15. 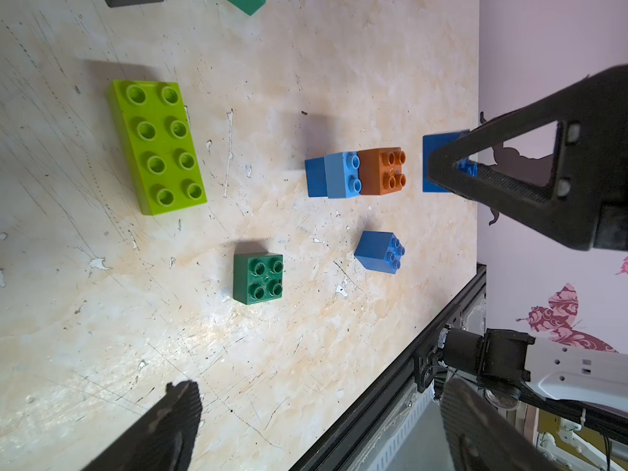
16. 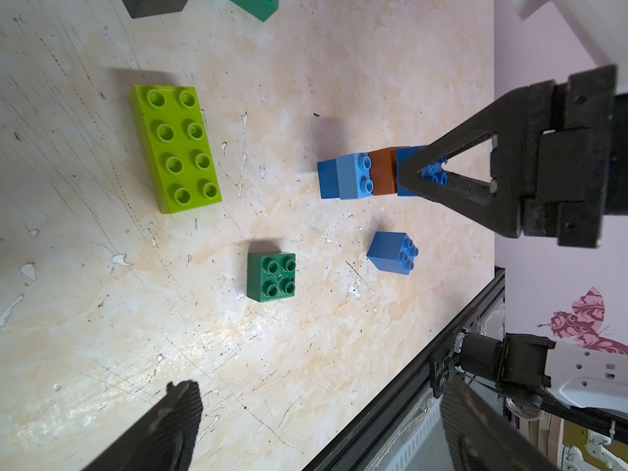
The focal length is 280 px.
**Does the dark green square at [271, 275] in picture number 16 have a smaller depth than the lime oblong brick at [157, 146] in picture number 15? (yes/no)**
no

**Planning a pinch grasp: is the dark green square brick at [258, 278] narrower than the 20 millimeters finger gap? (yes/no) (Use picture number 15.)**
no

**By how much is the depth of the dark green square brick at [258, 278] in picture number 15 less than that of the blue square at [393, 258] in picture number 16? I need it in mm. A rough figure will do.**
91 millimeters

